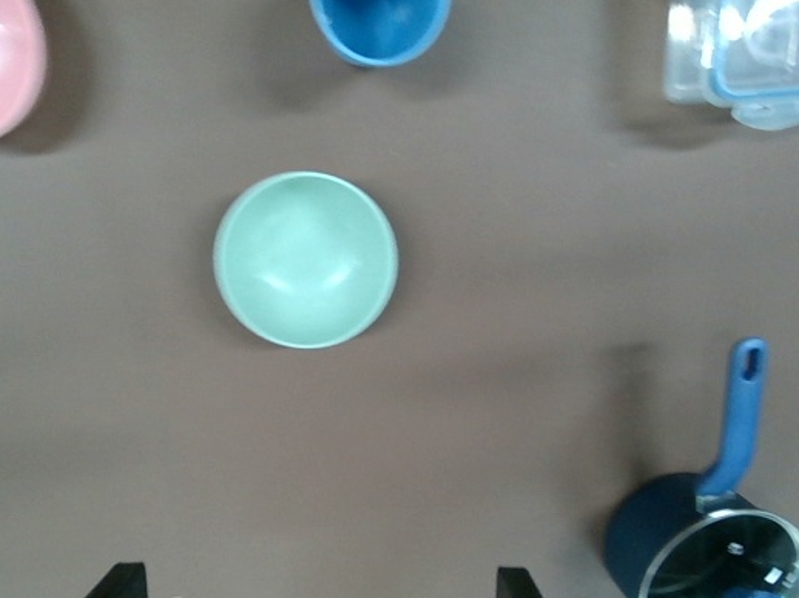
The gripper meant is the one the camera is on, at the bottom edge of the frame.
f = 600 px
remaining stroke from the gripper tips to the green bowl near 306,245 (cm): 35.4
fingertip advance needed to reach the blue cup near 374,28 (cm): 32.8
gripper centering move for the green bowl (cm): 3.6 to the left and 11.8 up
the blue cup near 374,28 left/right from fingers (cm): 2.0 to the right
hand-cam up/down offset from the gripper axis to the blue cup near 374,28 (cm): 28.2 up
